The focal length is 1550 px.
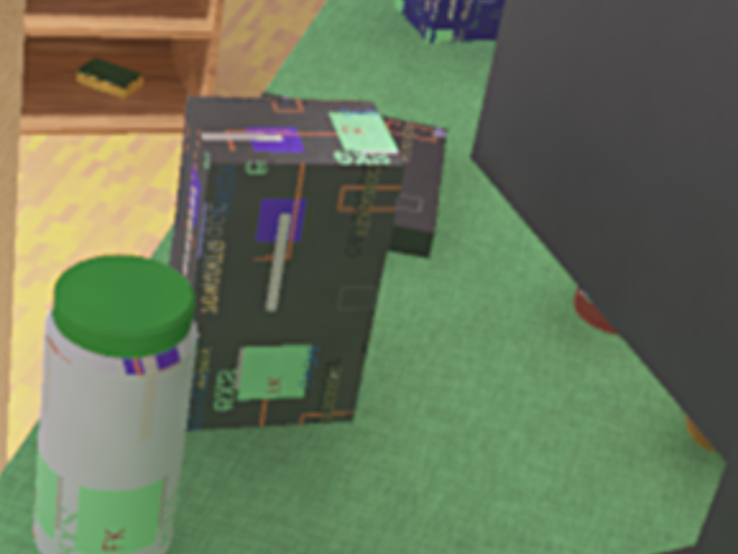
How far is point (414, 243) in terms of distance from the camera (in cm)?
98.8

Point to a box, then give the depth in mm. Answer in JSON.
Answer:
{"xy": [282, 254], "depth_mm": 771}

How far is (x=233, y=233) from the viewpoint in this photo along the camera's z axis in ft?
2.483

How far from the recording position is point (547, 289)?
38.91 inches

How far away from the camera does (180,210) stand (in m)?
0.802

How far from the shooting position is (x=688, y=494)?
33.31 inches

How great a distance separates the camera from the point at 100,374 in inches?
25.85

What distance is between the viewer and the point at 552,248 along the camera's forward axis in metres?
0.772

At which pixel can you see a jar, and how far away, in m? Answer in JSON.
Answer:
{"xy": [113, 414], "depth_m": 0.669}
